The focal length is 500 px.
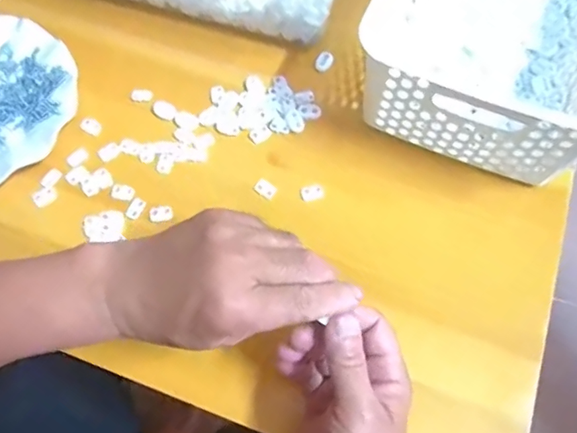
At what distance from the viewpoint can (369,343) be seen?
0.322 meters

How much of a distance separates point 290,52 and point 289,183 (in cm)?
14.6

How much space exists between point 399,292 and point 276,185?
14.0 centimetres

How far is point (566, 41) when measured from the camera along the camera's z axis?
491 millimetres

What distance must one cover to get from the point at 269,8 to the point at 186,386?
1.105ft

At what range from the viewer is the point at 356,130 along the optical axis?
464mm

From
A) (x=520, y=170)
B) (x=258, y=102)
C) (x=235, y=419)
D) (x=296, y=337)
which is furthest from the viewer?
(x=258, y=102)

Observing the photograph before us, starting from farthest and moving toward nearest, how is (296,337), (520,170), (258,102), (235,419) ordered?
(258,102) > (520,170) > (235,419) > (296,337)

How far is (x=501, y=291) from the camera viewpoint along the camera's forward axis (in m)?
0.404

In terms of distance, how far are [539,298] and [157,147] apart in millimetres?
348

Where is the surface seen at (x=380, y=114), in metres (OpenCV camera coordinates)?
(0.079, -0.088, 0.431)

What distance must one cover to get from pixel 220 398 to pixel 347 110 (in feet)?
0.911

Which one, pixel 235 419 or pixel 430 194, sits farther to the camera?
pixel 430 194

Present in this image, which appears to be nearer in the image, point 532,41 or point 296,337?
point 296,337

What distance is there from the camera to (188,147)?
18.03 inches

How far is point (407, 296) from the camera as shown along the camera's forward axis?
0.413m

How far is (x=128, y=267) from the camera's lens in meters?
0.291

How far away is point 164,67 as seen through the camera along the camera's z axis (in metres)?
0.498

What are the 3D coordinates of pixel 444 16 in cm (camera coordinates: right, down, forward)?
(15.8, -20.1, 50.6)

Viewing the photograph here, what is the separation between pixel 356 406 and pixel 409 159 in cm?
24.6

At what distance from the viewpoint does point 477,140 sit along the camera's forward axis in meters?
0.405

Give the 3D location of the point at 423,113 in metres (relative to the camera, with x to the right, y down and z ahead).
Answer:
(0.108, -0.083, 0.404)

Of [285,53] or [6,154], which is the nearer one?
[6,154]
